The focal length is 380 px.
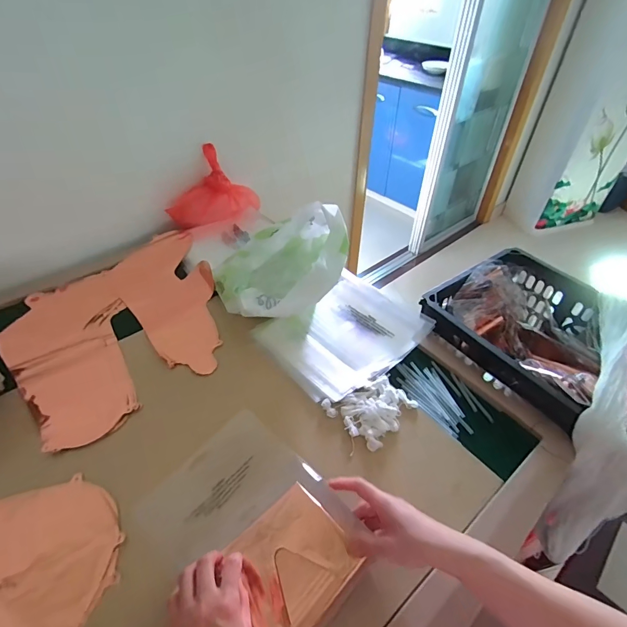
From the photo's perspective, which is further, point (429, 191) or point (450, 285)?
point (429, 191)

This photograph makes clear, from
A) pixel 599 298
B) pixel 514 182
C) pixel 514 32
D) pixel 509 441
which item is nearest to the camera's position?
pixel 509 441

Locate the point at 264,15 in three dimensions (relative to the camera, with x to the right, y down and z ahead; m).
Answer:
(-0.130, -0.789, 0.998)

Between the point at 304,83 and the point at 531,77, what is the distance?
1748mm

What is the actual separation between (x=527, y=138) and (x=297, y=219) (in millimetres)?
2323

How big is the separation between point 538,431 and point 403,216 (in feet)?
5.833

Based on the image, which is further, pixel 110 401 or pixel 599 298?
pixel 599 298

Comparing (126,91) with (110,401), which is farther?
(126,91)

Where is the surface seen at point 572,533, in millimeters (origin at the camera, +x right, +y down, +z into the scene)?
(413, 351, 602)

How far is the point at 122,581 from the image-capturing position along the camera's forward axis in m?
0.432

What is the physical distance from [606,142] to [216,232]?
2388 mm

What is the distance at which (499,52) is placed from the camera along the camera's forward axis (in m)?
1.913

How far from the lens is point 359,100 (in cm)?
122.1

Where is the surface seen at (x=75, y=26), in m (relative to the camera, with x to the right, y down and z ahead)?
(-0.456, -0.550, 0.722)

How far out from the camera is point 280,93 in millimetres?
1134

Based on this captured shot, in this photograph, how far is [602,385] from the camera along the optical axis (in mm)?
553

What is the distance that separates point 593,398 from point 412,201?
7.742 ft

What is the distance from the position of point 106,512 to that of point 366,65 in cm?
130.8

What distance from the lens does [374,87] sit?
3.993 ft

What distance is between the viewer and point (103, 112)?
0.796 metres

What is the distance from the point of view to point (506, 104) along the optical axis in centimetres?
213.9

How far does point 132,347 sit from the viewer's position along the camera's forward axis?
0.684 metres

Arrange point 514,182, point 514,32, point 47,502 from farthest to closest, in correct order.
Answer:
point 514,182 > point 514,32 > point 47,502
